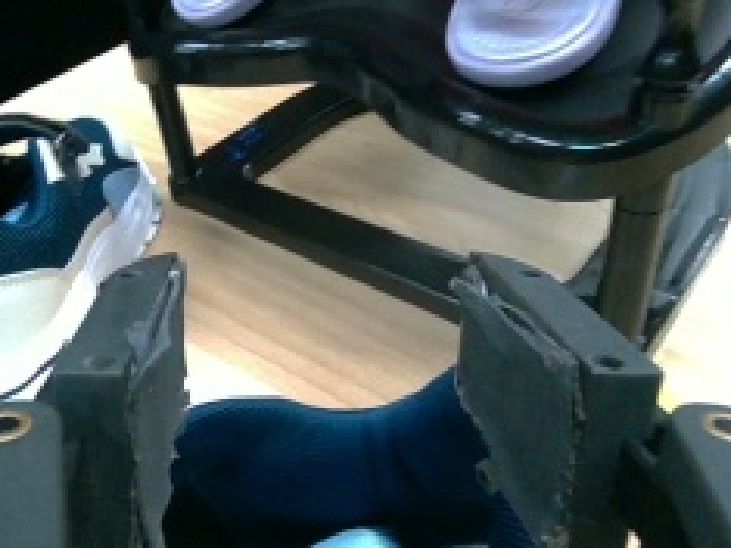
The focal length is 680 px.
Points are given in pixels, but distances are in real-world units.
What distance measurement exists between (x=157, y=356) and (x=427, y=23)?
218 mm

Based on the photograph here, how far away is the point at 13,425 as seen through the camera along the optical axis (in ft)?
0.210

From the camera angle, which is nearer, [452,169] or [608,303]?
[608,303]

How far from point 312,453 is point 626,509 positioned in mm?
99

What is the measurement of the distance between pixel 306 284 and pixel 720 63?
18.8 centimetres

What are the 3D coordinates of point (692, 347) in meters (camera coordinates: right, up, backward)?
(0.124, -0.028, -0.282)

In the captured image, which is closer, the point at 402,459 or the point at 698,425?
the point at 698,425

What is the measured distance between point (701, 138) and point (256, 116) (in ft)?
1.045

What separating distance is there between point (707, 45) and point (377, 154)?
0.726ft

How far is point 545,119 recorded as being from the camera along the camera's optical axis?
0.219 meters

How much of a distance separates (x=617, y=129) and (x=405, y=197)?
0.173m

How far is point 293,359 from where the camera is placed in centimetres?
29.1

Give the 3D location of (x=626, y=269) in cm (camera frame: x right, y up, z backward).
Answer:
(8.6, 0.2, -24.1)

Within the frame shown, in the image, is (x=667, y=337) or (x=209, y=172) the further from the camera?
(x=209, y=172)

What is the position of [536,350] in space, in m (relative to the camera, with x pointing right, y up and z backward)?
(0.020, -0.009, -0.084)

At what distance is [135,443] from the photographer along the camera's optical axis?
0.230 ft

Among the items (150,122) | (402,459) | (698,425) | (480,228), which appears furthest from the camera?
(150,122)

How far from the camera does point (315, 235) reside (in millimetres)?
341

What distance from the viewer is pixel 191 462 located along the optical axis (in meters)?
0.158

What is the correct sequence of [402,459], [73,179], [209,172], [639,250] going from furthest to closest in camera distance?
1. [209,172]
2. [73,179]
3. [639,250]
4. [402,459]

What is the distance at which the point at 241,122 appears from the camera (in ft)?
1.515

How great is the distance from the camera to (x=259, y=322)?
310 mm

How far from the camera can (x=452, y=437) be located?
0.510ft
